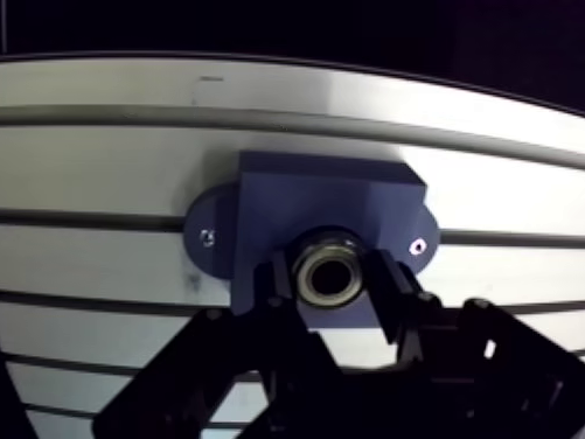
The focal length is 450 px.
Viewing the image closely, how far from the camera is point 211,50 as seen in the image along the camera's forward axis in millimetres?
166

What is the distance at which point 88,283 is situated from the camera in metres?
0.206

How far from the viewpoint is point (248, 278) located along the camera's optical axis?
0.607 ft

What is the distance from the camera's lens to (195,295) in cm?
21.7

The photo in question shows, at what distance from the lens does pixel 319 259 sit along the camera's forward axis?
173 millimetres

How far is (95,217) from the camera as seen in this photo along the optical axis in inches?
7.75

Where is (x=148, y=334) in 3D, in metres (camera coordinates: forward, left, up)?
(0.226, 0.076, -0.062)

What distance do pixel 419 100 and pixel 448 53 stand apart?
1.02 inches

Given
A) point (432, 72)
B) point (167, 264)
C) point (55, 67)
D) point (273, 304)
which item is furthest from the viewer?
point (167, 264)

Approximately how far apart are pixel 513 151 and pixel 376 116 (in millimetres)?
80

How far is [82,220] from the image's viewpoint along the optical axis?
7.72 inches

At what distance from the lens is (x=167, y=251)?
20.3 cm

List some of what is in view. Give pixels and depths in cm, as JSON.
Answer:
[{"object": "slotted table", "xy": [86, 175], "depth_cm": 18.1}, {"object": "metal bearing", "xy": [329, 269], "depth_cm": 17.9}, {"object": "blue housing", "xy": [326, 196], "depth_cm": 17.3}]

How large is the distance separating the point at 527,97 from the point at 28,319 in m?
0.286

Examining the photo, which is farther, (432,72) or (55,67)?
(432,72)

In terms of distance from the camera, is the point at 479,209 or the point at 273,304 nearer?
the point at 273,304

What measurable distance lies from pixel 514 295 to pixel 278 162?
0.172 m

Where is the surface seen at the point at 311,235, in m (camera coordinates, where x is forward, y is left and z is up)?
(0.175, -0.007, -0.006)
